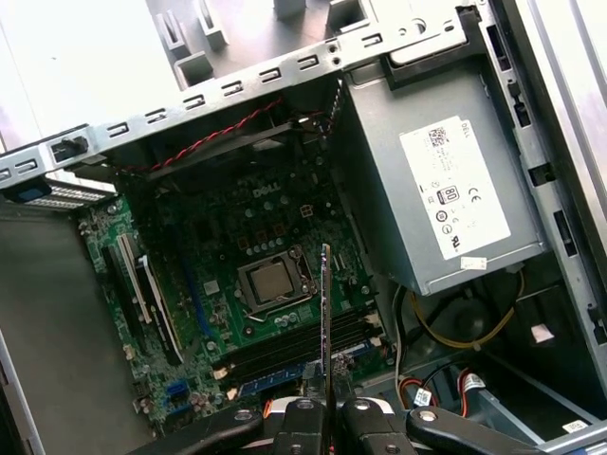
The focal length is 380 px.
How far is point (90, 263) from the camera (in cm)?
36.1
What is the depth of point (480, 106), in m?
0.22
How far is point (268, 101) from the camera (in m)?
0.21
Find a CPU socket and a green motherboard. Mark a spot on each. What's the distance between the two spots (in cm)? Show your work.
CPU socket: pixel (277, 282), depth ≈ 35.4 cm
Green motherboard: pixel (230, 251), depth ≈ 35.8 cm
Difference across the image ≈ 5.3 cm
Depth difference = 35.8 - 35.4 = 0.4 cm
Distance = √(difference across the image² + depth difference²) = √(5.3² + 0.4²) = 5.3 cm
